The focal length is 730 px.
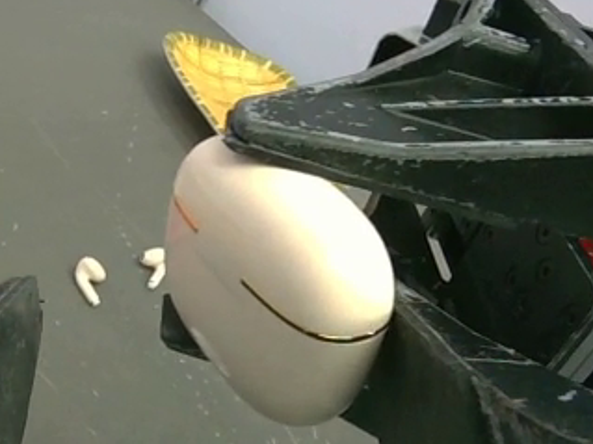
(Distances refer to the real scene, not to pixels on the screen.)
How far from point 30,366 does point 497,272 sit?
0.378ft

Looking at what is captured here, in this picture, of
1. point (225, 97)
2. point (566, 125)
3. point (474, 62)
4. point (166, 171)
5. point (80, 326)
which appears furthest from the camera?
point (225, 97)

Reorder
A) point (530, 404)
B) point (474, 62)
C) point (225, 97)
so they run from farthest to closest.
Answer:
point (225, 97) → point (474, 62) → point (530, 404)

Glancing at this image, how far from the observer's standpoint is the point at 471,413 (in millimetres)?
98

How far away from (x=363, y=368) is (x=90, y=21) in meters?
0.667

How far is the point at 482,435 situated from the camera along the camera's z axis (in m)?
0.094

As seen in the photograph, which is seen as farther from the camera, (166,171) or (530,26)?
(166,171)

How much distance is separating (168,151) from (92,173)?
0.098 meters

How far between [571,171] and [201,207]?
6.6 cm

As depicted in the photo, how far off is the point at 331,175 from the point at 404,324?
0.094ft

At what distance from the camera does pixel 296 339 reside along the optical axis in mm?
121

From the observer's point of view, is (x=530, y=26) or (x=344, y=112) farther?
(x=530, y=26)

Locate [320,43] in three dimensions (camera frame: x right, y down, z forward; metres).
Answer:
(0.028, -0.221, 0.904)

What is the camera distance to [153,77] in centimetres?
69.8

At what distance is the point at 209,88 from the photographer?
72.9cm

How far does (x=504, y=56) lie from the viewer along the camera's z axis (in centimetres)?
18.2

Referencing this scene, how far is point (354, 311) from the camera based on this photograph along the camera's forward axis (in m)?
0.119

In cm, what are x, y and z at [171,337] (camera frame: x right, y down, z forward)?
(-2.6, 2.4, 15.2)

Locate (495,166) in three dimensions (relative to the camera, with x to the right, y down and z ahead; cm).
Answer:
(3.5, -1.0, 13.4)

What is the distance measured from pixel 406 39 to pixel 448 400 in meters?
0.186

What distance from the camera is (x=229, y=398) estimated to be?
1.409 feet

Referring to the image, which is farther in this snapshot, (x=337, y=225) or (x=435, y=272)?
(x=435, y=272)

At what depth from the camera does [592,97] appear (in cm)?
16.5
